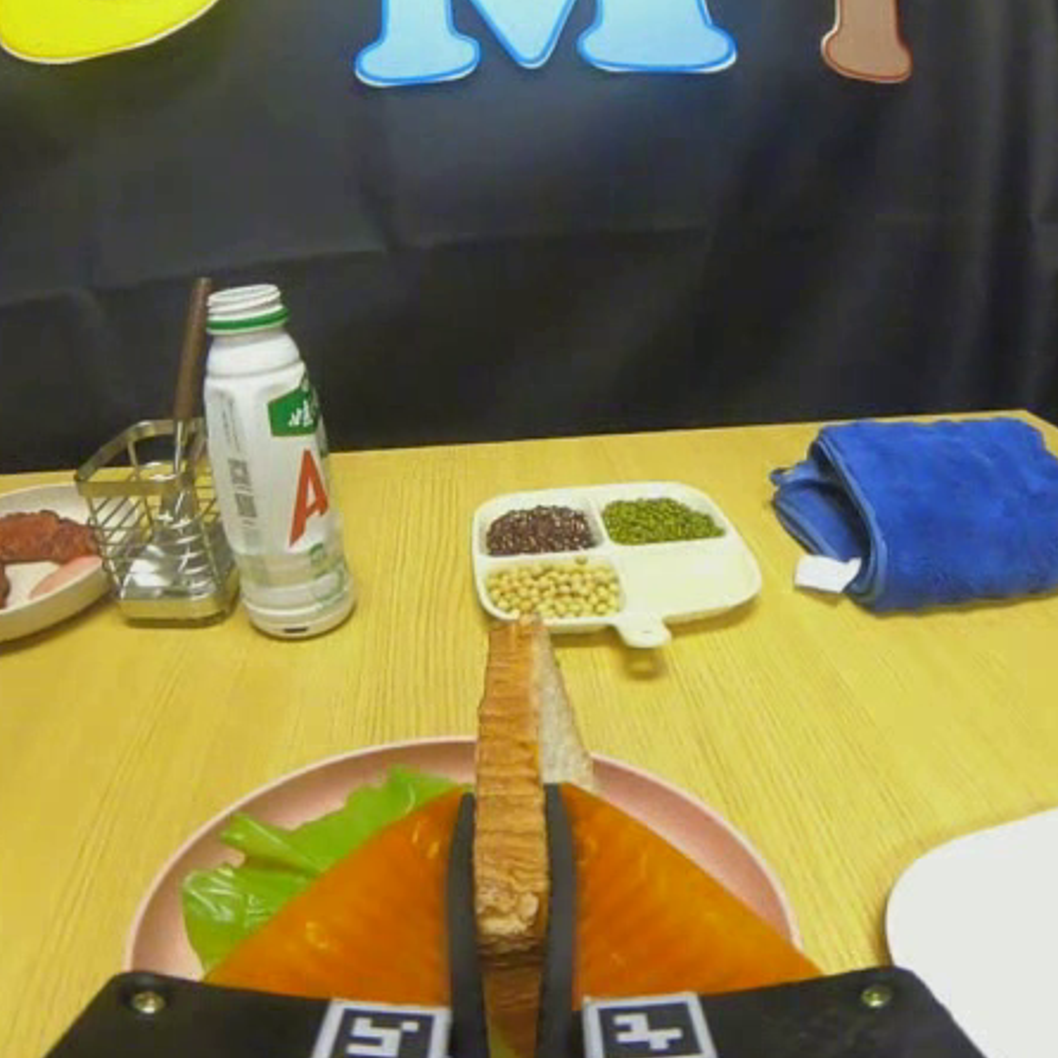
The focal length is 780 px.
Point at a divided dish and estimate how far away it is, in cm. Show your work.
Pixel: (620, 561)
Endpoints: (472, 578), (753, 556)
Apparent size = sqrt((753 - 472)**2 + (578 - 556)**2) = 282 px
Actual size ~ 16.8 cm
Depth = focal length * actual size / apparent size = 780 * 16.8 / 282 = 46.5 cm
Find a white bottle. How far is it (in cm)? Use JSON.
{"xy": [276, 473], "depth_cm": 36.8}
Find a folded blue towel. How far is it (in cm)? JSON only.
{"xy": [947, 508], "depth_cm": 40.0}
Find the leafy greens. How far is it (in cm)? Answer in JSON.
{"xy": [295, 864], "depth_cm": 22.3}
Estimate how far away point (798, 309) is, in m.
0.77
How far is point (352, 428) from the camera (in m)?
0.75
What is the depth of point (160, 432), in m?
0.46
